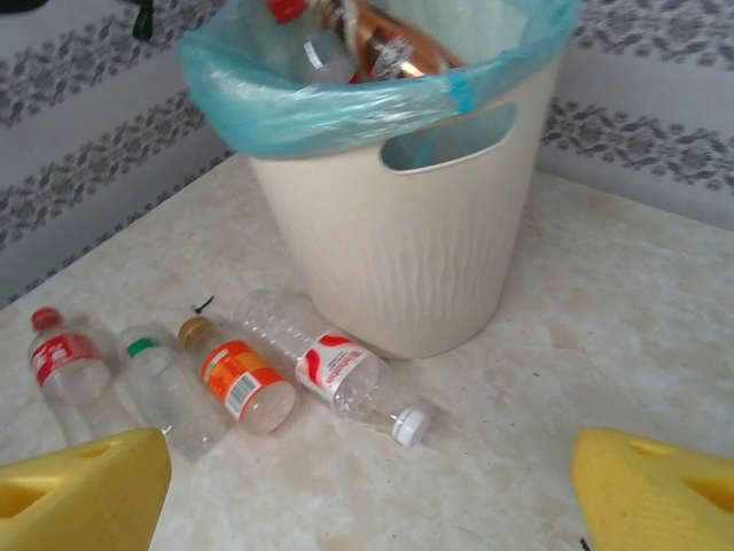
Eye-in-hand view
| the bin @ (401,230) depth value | 307mm |
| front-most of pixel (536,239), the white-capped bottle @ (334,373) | the white-capped bottle @ (334,373) |
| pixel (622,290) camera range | 490mm |
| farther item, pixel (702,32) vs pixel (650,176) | pixel (650,176) |
